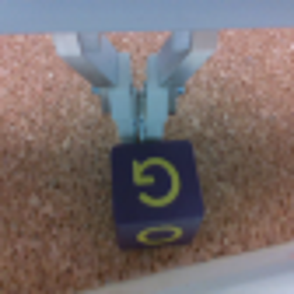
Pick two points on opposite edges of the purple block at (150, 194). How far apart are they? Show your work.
True span: about 3.3 cm
Edges: (113, 194), (197, 194)
Apparent span = 197 - 113 = 84 px
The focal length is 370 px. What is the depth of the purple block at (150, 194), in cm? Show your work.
Distance = focal length * true span / apparent span = 370 * 3.3 / 84 = 14.5 cm
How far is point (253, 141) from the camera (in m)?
0.203
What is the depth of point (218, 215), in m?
0.181
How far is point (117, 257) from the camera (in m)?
0.168
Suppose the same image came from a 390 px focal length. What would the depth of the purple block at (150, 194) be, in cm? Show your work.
Distance = focal length * true span / apparent span = 390 * 3.3 / 84 = 15.3 cm
